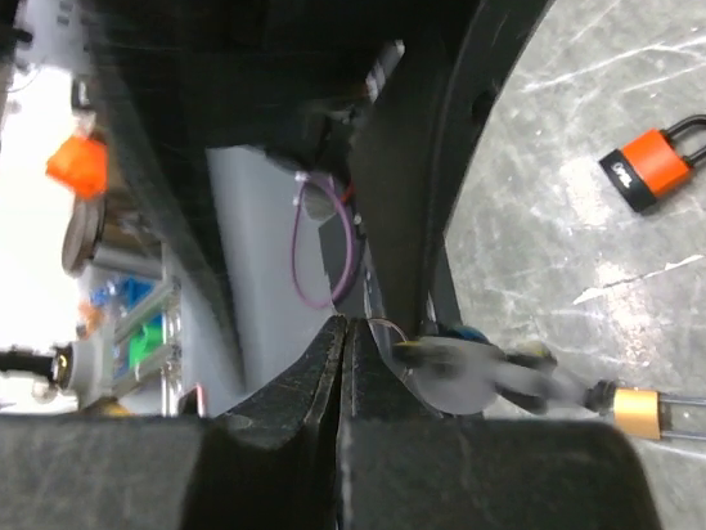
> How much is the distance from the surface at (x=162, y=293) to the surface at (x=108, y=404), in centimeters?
Roughly 30 centimeters
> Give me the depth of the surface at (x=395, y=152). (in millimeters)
Roughly 146 millimeters
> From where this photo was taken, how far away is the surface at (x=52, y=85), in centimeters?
Roughly 254 centimeters
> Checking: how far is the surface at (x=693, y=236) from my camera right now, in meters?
Roughly 0.33 meters
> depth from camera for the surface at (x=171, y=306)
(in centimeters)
Roughly 91 centimeters
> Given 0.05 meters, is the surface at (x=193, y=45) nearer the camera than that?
No
